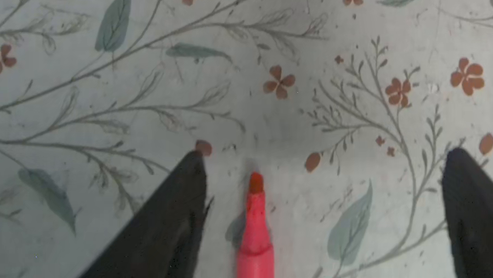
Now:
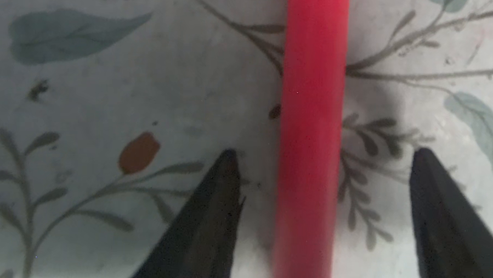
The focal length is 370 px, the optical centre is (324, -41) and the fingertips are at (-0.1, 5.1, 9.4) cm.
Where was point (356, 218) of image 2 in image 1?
out of view
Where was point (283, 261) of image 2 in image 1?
out of view
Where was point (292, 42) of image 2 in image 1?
out of view
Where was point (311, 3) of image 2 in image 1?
[248, 277]
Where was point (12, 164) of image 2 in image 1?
out of view
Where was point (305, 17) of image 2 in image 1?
out of view
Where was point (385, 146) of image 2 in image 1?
out of view
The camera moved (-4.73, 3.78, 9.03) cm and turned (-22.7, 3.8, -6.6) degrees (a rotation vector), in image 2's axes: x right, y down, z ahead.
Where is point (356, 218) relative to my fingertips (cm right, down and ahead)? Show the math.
Same point in image 1: out of view, so can't triangulate
Estimated depth ≈ 10.4 cm
Right of the camera ≈ 0.9 cm
Down from the camera ≈ 6.8 cm
From the fingertips = (right, down, depth) - fingertips = (0.9, 6.8, 10.4) - (-0.1, 5.1, 9.4) = (1.0, 1.7, 1.0) cm
Is that point where the fingertips would close? no
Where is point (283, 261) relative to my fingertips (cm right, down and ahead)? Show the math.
Same point in image 1: out of view, so can't triangulate
Estimated depth ≈ 9.2 cm
Right of the camera ≈ -1.0 cm
Down from the camera ≈ 7.1 cm
From the fingertips = (right, down, depth) - fingertips = (-1.0, 7.1, 9.2) - (-0.1, 5.1, 9.4) = (-0.9, 2.0, -0.2) cm
Is that point where the fingertips would close? maybe
